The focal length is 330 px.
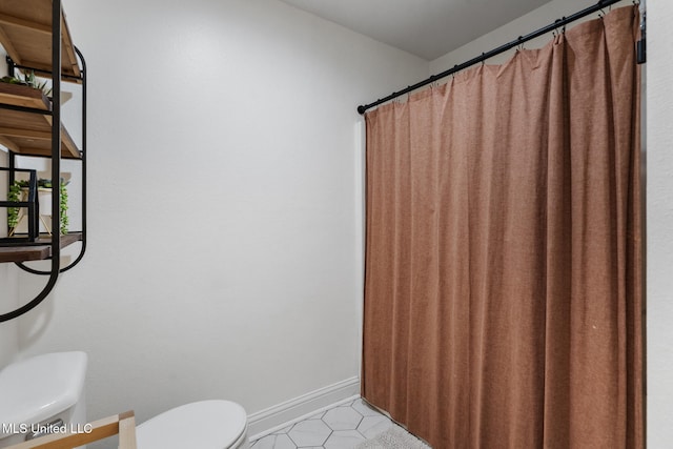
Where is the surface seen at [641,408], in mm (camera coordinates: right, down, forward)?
(973, 586, 1052)

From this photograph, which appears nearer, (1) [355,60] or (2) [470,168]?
(2) [470,168]

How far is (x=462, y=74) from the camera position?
159 centimetres

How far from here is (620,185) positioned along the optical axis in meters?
1.08

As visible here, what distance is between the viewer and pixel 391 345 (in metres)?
2.01

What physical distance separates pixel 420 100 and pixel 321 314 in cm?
141

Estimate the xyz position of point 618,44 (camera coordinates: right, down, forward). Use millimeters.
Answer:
(931, -593, 1088)

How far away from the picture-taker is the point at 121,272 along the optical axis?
1.49 m

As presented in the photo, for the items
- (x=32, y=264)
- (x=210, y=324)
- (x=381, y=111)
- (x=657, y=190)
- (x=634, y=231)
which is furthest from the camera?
(x=381, y=111)

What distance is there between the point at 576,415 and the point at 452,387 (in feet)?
1.76

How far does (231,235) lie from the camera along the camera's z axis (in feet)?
5.79

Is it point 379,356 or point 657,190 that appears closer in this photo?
point 657,190

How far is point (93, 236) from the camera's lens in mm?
1427

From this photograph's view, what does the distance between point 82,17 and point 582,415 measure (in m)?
2.50

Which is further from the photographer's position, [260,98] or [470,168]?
[260,98]

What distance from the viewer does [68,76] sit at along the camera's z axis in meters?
1.27

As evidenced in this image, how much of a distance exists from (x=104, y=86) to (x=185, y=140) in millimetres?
377

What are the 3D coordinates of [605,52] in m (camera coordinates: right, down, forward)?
(0.92, -0.59, 1.13)

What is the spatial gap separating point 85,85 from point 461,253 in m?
1.76

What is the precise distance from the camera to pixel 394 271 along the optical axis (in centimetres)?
197

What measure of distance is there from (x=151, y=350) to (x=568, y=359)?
1784 mm

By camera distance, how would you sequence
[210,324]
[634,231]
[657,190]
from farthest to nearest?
1. [210,324]
2. [634,231]
3. [657,190]

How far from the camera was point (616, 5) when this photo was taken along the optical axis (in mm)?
1730
